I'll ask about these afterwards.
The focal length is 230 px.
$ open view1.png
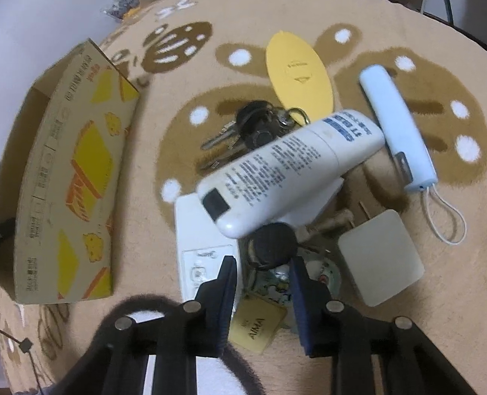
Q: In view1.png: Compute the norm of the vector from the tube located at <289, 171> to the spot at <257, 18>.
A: 25.3cm.
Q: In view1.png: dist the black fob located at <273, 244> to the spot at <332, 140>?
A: 7.3cm.
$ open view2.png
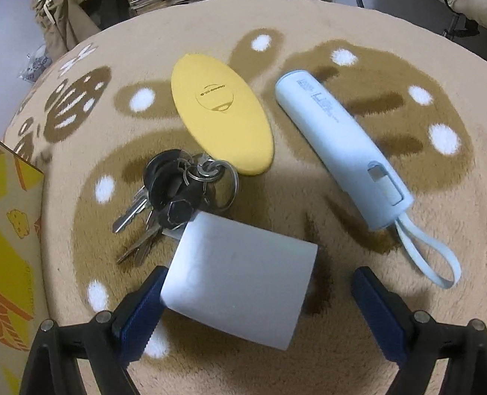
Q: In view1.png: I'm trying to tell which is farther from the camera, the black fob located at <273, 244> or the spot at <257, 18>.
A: The spot at <257, 18>.
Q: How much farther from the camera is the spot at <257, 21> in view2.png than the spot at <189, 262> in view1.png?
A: 4.3cm.
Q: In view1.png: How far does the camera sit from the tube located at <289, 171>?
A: 12.2cm.
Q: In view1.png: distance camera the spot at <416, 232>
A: 12.8cm.
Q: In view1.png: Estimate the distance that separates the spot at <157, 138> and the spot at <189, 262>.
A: 13.3cm.
